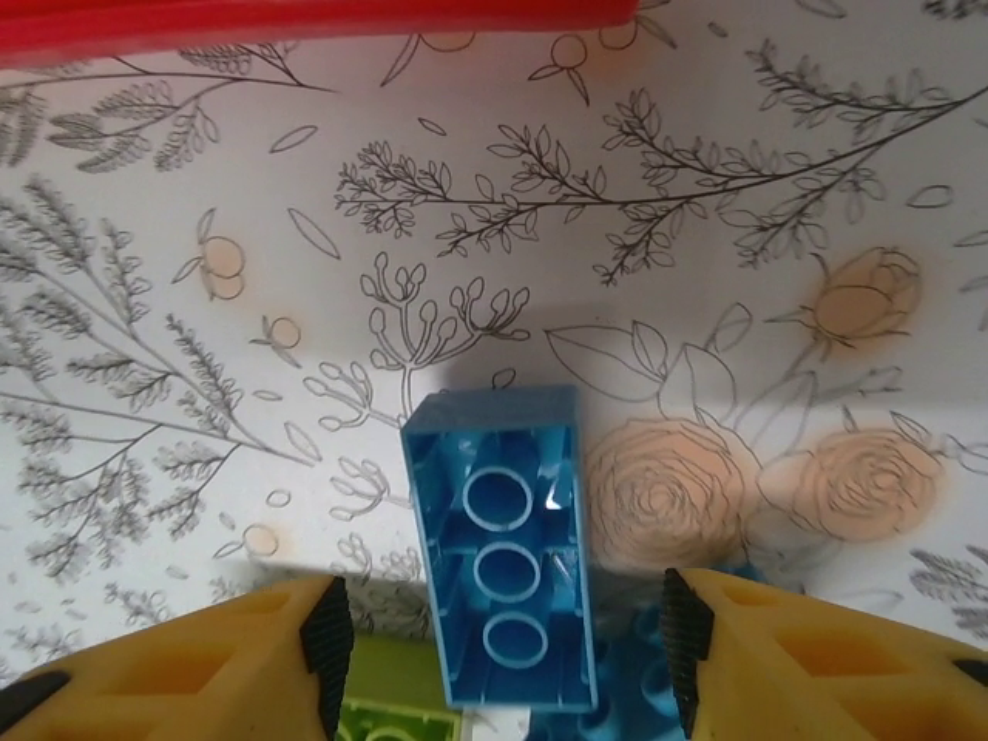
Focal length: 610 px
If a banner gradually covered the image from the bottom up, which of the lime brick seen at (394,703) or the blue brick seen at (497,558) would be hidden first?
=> The lime brick
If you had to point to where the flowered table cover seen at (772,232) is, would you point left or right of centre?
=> Right
